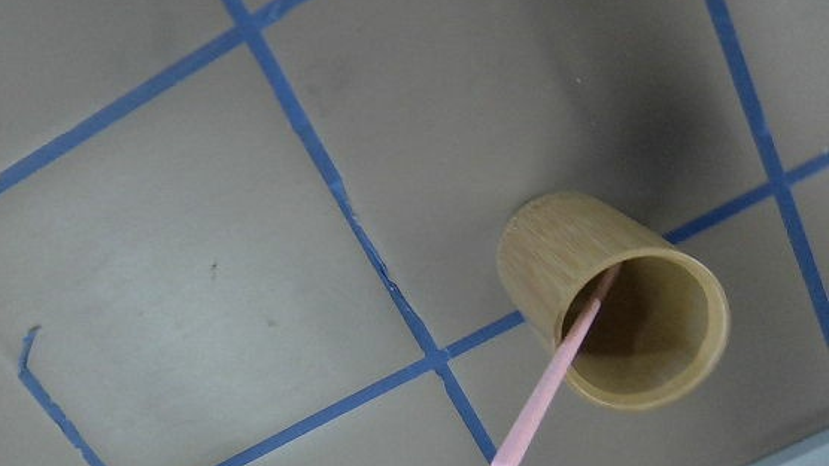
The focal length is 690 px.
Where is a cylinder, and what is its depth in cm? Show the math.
Position in the image: (655, 341)
Endpoints: (502, 237), (707, 373)
Size in pixels = sqrt((707 - 502)^2 + (373 - 237)^2) = 246 px
Actual size ≈ 14.0 cm
Distance from the camera = focal length * actual size / size in pixels = 690 * 14.0 / 246 = 39.3 cm
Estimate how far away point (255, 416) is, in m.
0.48
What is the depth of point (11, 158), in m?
0.41
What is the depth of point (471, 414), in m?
0.48
